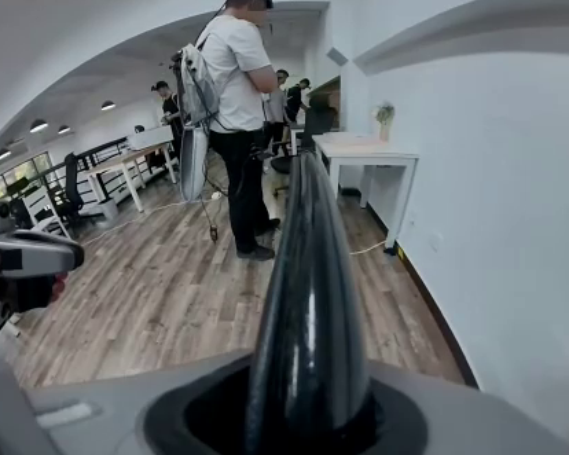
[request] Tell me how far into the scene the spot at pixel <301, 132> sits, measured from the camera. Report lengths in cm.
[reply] 289.3 cm
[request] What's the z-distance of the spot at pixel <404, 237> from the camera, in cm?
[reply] 140.3 cm
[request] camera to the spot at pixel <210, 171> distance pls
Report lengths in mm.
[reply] 3966 mm
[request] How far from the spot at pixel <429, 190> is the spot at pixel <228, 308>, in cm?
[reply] 144.0 cm
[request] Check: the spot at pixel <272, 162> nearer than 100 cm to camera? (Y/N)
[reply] N
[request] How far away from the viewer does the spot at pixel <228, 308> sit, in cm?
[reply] 121.4 cm
